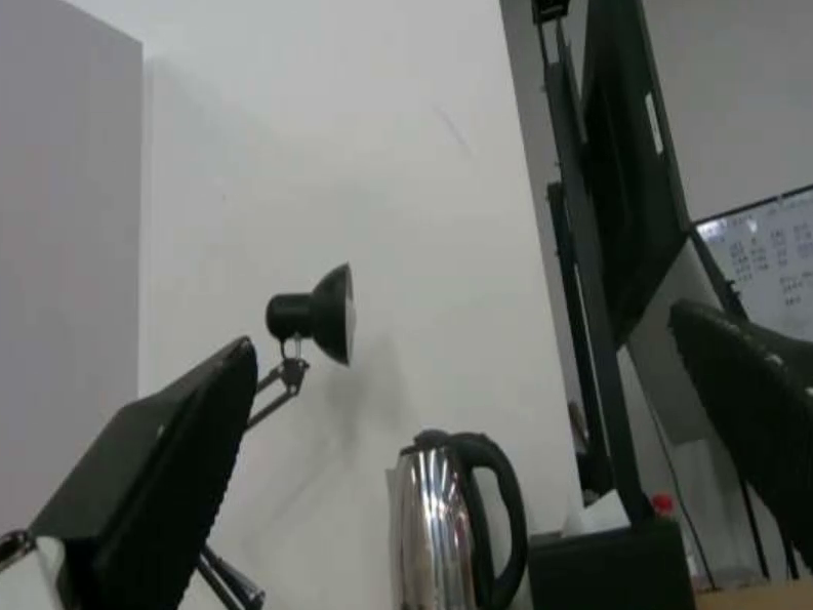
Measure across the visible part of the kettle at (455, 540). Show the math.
Physical span ≈ 20.4 cm
Edge pixels: (390, 540), (527, 540)
Span in pixels = 527 − 390 = 137 px
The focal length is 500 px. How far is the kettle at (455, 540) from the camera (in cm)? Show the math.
Distance from the camera = focal length × physical span / span in pixels = 500 × 20.4 / 137 = 74.5 cm
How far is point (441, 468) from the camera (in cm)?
75.1
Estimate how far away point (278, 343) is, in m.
0.975
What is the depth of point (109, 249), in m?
1.014
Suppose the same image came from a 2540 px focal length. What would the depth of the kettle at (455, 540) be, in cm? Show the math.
Distance from the camera = focal length × physical span / span in pixels = 2540 × 20.4 / 137 = 378.2 cm
